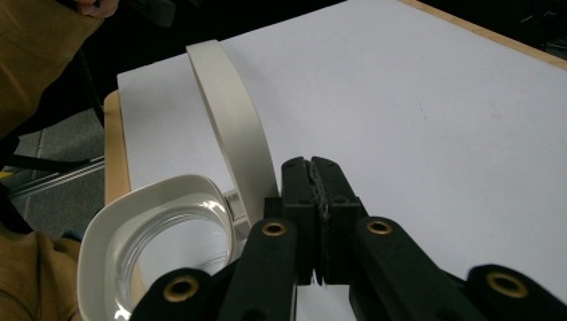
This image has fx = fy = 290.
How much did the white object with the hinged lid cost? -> The photo can't show that.
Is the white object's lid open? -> Yes, it is open.
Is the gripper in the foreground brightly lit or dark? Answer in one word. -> Dark
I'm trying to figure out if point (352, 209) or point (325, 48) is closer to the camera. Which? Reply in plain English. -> Going with point (352, 209).
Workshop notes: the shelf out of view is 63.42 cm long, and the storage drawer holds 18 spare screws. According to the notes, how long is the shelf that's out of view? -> The shelf is 63.42 cm long.
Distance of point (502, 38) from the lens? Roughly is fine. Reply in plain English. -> Point (502, 38) sits about 16 inches away.
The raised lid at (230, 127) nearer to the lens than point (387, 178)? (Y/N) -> Y
